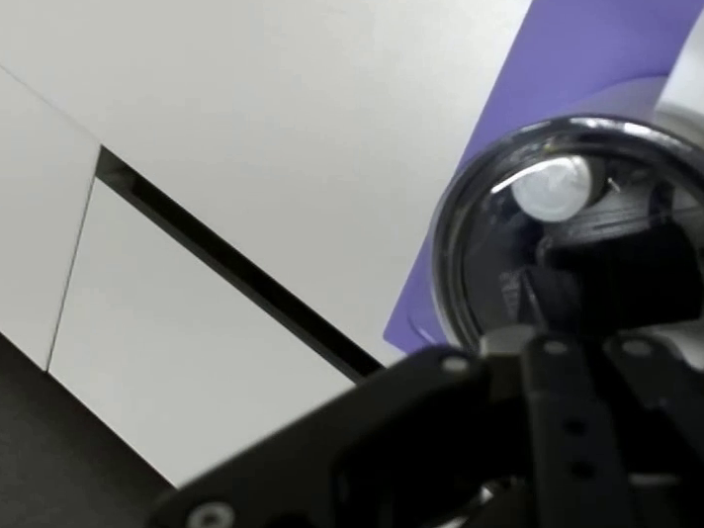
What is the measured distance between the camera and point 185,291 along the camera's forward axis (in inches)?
15.86

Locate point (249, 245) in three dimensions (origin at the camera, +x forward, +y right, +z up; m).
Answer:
(0.366, -0.050, 0.009)

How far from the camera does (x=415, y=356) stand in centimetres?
12.4

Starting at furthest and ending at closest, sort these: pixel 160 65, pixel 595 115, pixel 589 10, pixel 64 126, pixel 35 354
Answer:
pixel 35 354 → pixel 64 126 → pixel 160 65 → pixel 589 10 → pixel 595 115

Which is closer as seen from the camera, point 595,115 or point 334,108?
point 595,115

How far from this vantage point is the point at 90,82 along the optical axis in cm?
38.8

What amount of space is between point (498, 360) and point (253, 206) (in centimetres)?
24.1

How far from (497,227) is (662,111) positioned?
0.158 feet

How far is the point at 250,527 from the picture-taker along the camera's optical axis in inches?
3.46

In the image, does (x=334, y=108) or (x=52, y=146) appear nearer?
(x=334, y=108)

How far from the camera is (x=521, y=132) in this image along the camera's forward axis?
16.3 cm

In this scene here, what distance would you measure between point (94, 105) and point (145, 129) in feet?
0.12

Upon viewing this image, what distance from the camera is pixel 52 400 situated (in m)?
0.50

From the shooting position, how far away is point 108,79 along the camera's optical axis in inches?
14.99

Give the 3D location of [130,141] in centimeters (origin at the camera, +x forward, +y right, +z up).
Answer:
(38.7, -11.4, 6.4)

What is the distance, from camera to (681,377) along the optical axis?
114 millimetres

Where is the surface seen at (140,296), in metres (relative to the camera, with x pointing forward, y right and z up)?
(0.423, -0.117, -0.018)

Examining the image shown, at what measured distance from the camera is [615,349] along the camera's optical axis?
0.12 meters

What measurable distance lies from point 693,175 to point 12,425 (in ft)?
1.49

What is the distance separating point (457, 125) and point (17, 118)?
272 mm

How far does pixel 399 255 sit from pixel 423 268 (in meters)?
0.01

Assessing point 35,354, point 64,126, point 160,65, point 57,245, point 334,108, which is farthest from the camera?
point 35,354

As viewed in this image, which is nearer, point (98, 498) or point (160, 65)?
point (160, 65)
